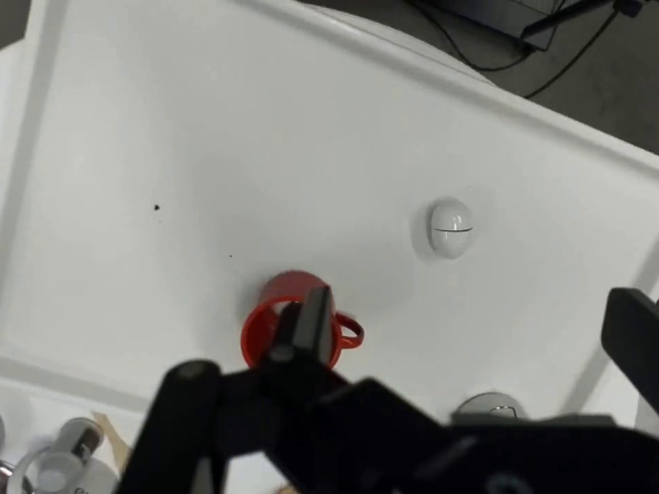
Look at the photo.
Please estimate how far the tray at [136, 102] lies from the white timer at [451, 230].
My estimate is 32.6 cm.
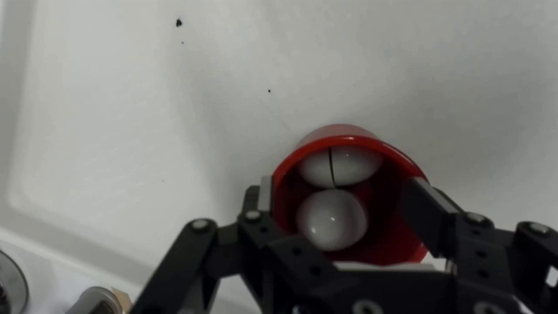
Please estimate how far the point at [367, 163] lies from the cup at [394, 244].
My estimate is 5.4 cm.
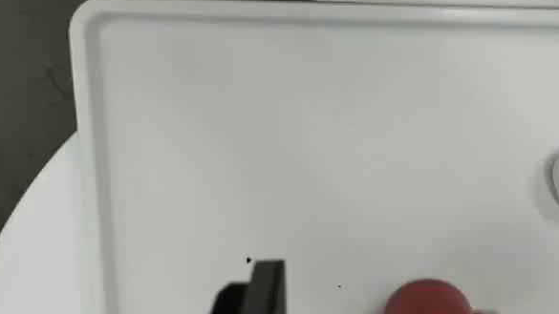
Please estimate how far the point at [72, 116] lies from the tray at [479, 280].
My estimate is 117.8 cm.
